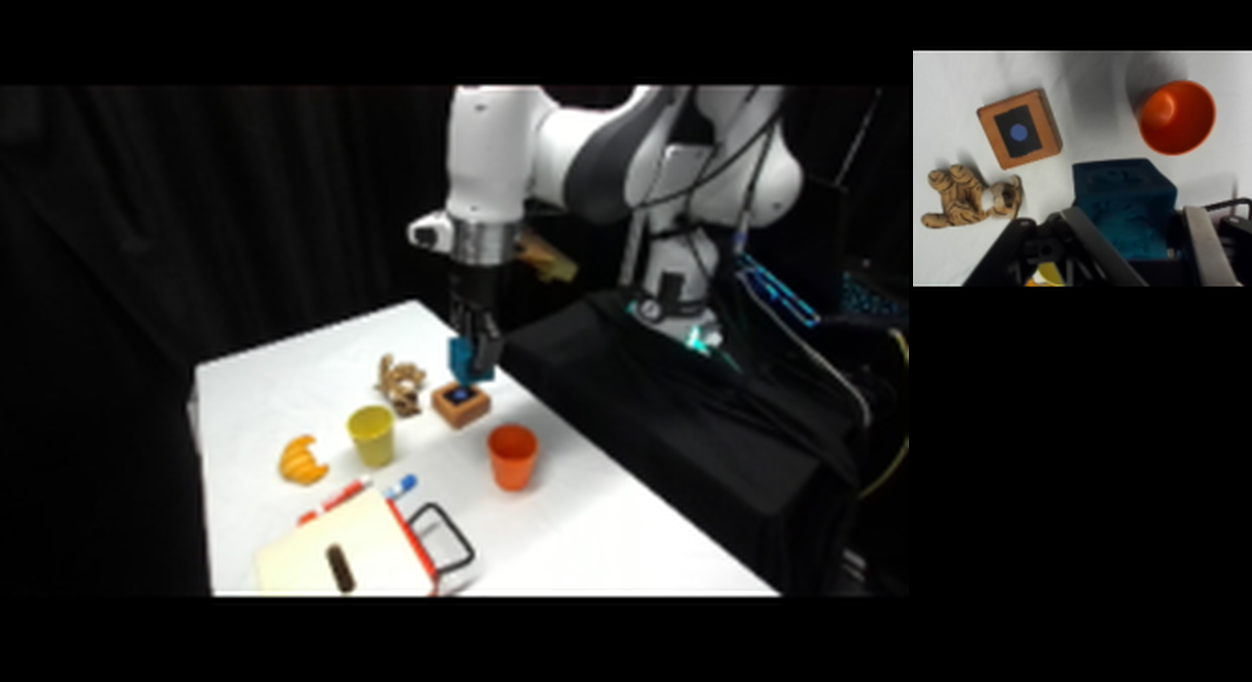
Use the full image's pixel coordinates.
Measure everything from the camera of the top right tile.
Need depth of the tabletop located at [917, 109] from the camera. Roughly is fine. approximately 32 cm
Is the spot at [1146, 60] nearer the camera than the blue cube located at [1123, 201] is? nope
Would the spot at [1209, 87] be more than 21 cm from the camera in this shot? yep
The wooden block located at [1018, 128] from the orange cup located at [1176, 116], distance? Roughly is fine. approximately 21 cm
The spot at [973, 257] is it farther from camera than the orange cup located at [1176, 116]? yep
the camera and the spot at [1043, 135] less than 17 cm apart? nope
